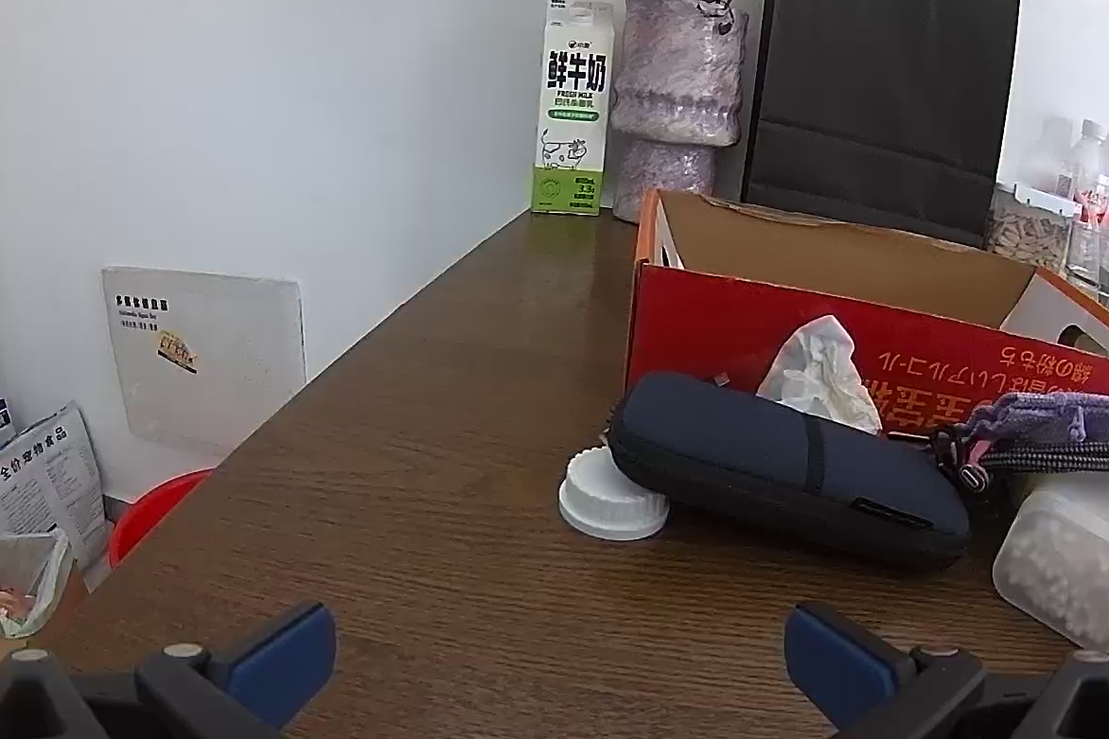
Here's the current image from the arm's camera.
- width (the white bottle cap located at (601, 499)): 25 millimeters
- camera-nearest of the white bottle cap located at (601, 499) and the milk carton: the white bottle cap
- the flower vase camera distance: 635 millimeters
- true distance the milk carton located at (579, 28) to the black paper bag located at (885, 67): 312 millimeters
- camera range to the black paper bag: 581 millimeters
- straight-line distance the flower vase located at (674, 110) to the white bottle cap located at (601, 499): 522 millimeters
